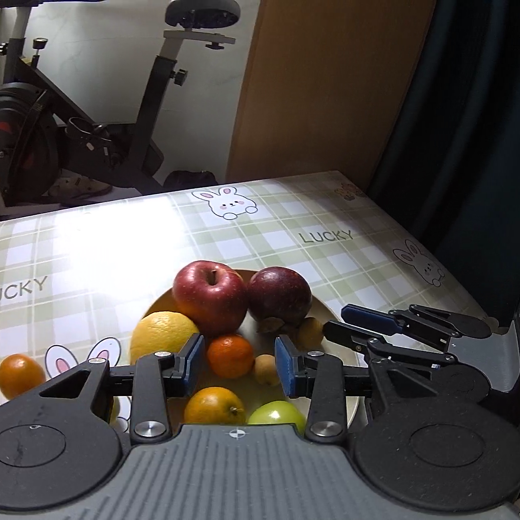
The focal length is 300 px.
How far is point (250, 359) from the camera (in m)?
0.223
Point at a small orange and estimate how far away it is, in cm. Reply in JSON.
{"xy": [231, 356], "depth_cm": 21.6}
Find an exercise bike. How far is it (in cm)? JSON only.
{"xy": [29, 145], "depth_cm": 80.8}
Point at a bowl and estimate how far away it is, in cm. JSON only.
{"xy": [254, 394], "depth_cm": 22.9}
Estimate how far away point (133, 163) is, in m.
0.905
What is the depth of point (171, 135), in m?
1.122
